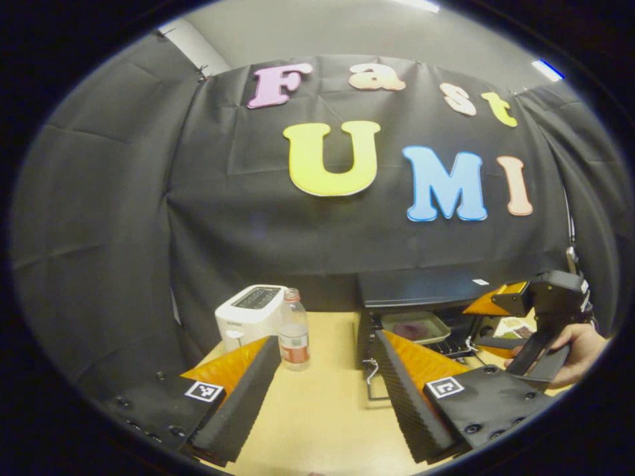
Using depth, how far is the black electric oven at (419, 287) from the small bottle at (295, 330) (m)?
0.300 metres
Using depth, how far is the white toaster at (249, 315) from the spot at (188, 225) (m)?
0.543 metres
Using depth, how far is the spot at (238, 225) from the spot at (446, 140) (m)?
0.918 metres
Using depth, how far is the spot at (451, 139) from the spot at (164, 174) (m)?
1.187 metres
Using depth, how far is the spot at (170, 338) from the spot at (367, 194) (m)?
0.987 metres
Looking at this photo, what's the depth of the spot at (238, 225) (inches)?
28.9 inches
